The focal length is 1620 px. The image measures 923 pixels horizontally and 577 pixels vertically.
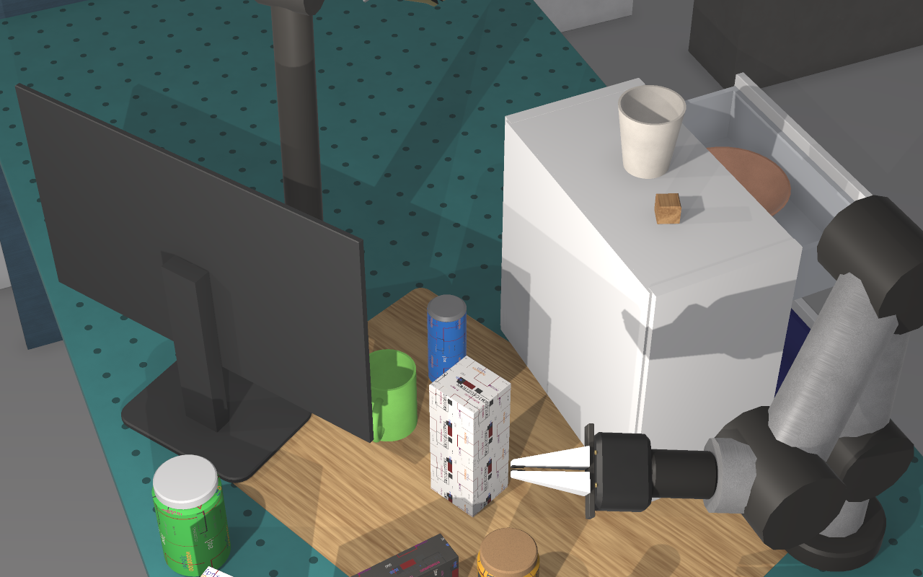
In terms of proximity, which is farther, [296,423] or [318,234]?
[296,423]

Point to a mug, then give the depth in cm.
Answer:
(393,394), 210.8 cm

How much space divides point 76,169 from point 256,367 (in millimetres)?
337

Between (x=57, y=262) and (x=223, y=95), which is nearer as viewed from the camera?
(x=57, y=262)

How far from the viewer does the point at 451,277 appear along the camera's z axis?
2.410 meters

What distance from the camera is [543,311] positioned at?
2.153 m

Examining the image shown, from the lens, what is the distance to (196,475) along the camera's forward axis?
193.5 cm

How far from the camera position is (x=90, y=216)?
6.844 ft

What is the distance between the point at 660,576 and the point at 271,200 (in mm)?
669

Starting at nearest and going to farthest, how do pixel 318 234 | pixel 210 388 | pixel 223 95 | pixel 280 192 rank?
pixel 318 234 → pixel 210 388 → pixel 280 192 → pixel 223 95

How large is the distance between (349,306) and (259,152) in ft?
2.702

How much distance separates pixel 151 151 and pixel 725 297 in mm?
699

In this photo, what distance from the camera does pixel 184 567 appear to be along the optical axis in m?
1.985

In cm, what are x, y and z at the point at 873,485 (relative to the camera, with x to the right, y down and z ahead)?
(48.8, 23.4, 192.0)

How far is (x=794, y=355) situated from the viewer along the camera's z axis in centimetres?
223.2

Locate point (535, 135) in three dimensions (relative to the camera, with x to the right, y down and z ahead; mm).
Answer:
(94, -193, 2053)

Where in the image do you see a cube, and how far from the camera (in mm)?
(668,208), 1908 mm

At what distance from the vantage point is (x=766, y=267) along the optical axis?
1888mm

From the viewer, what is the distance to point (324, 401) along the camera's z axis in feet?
6.625
